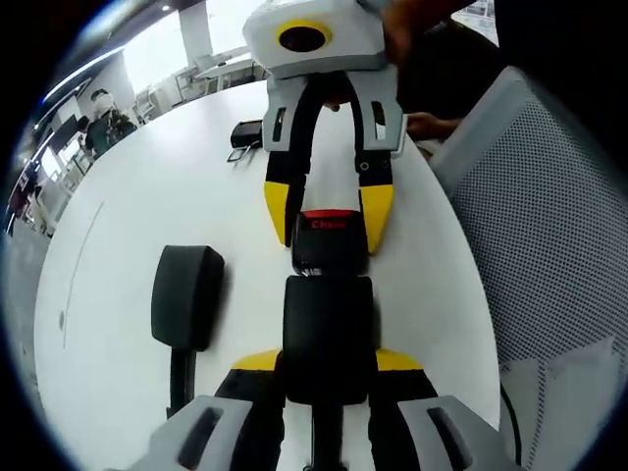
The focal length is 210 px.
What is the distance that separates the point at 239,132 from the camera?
0.712 feet

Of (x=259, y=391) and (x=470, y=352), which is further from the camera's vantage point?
(x=470, y=352)

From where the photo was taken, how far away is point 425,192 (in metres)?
0.190

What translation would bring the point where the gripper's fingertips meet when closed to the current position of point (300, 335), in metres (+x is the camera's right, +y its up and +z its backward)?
(-0.015, 0.015, 0.016)

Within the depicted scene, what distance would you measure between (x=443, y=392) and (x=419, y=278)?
9.1cm

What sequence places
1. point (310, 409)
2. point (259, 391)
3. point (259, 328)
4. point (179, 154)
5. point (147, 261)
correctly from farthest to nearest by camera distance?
1. point (179, 154)
2. point (147, 261)
3. point (259, 328)
4. point (310, 409)
5. point (259, 391)

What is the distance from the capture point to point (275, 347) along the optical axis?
125 mm

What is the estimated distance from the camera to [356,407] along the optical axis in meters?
0.104

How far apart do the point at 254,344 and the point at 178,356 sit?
0.206ft

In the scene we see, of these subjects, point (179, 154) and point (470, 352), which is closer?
point (470, 352)

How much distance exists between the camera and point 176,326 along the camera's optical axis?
0.106m

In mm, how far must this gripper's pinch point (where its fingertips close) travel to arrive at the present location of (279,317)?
41

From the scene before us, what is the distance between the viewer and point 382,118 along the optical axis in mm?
113

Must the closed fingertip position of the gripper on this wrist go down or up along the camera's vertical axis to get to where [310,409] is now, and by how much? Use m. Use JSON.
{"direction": "down", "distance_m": 0.043}

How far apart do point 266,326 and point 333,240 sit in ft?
0.241

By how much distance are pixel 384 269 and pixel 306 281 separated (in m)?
0.068

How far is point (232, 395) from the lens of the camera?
0.060 metres

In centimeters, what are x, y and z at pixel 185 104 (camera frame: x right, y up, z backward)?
(-42.3, 44.7, -41.2)

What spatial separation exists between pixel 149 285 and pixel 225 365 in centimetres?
11.1

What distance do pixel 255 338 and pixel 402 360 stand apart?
0.095m

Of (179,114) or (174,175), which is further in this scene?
(179,114)

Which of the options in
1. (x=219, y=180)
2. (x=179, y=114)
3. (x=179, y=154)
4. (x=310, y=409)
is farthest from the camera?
(x=179, y=114)

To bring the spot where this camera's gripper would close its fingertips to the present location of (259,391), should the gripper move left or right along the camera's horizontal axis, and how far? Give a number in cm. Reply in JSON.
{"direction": "left", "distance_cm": 2.9}

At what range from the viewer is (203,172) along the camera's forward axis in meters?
0.214

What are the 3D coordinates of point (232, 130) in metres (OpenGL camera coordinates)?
(-0.143, 0.186, -0.262)

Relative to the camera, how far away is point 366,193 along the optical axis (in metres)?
0.127

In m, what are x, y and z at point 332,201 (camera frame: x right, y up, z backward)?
(0.007, 0.044, -0.183)
